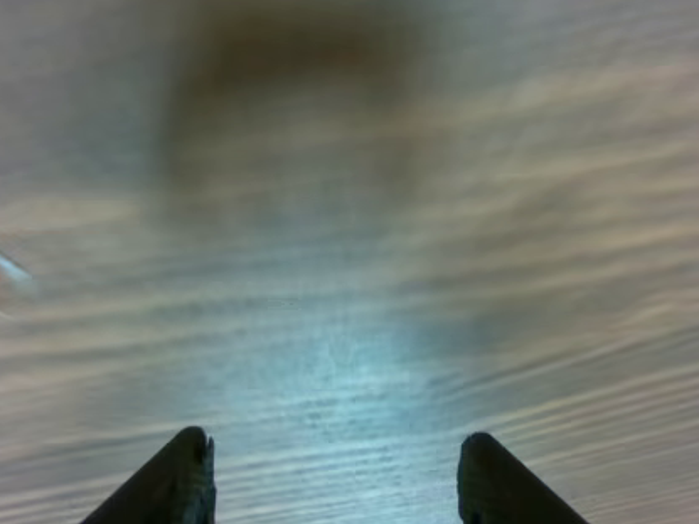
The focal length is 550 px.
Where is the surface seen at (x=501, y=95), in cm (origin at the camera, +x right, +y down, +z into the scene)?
(3.1, -3.4, 11.2)

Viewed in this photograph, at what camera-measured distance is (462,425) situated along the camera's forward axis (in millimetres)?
150

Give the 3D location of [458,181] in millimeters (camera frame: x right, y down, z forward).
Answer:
(24, -18, 119)

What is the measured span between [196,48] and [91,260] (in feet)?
0.171

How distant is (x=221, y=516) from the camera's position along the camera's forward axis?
6.25 inches

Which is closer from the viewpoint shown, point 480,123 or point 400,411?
point 480,123

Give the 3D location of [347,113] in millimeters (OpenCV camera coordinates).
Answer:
(0, -30, 111)

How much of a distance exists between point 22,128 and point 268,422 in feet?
0.293

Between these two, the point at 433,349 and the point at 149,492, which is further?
the point at 433,349

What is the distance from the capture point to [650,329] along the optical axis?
140 mm

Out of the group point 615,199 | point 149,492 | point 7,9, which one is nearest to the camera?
point 149,492

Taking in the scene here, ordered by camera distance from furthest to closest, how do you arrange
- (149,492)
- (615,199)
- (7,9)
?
(615,199), (7,9), (149,492)

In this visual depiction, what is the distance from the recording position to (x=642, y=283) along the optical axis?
0.134 meters

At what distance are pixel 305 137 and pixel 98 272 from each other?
0.056 m

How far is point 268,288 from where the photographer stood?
12.7 cm

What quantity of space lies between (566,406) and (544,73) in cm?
9.0

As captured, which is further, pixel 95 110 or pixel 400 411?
pixel 400 411

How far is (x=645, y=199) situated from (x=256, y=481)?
4.89 inches

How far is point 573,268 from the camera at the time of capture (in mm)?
131

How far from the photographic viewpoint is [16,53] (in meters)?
0.102

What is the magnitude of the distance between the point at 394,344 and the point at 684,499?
0.371 feet

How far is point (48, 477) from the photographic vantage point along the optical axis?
0.147 metres

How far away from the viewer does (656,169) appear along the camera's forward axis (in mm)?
121
